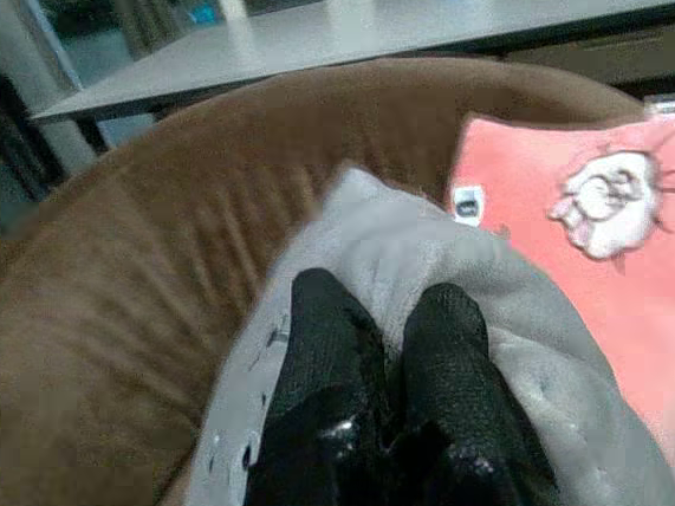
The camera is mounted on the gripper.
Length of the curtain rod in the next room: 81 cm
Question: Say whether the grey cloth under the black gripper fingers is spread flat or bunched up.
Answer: The grey cloth is bunched up, with visible creases.

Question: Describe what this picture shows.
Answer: Two black gripper fingers press against a grey cloth on a brown, rounded cushioned surface, with a pink cloth item bearing a white cartoon design to the right and a pale tabletop behind.

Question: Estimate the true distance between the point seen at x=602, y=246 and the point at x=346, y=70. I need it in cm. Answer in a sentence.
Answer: The 3D distance between the point seen at x=602, y=246 and the point at x=346, y=70 comes to 38.9 centimeters.

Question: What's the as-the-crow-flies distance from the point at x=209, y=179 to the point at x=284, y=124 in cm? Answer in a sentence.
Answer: The actual distance between the point at x=209, y=179 and the point at x=284, y=124 is close to 11.6 centimeters.

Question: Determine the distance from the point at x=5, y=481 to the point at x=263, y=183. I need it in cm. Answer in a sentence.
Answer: distance from the point at x=5, y=481 to the point at x=263, y=183 is roughly 40.9 centimeters

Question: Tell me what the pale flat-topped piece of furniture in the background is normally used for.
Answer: It is normally used as a surface for putting things on.

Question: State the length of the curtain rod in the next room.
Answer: The curtain rod in the next room is 81 cm long.

